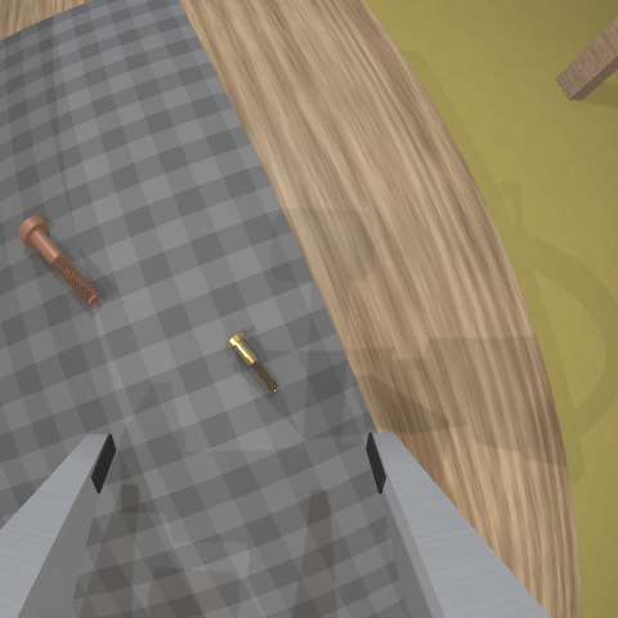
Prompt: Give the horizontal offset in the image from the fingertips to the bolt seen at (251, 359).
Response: Right by 0.3 centimeters.

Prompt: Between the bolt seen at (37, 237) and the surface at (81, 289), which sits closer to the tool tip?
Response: The surface at (81, 289).

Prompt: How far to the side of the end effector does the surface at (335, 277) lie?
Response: Right by 4.3 centimeters.

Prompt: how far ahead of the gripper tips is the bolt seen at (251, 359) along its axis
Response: Around 6.1 centimeters.

